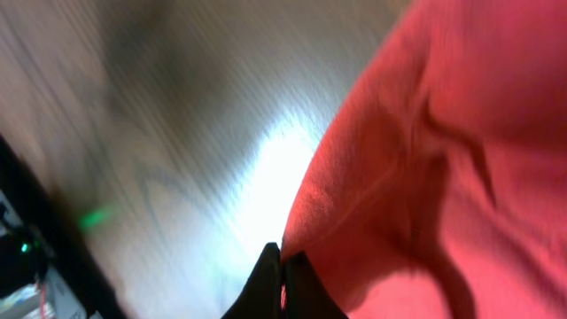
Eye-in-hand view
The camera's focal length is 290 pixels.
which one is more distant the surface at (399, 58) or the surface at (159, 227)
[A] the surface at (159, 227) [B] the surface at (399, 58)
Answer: A
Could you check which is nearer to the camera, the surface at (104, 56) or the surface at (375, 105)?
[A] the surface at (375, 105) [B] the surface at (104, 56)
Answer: A
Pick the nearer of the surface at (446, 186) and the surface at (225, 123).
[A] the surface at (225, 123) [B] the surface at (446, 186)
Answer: B
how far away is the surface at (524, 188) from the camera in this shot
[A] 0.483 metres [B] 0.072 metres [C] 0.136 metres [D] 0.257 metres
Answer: C
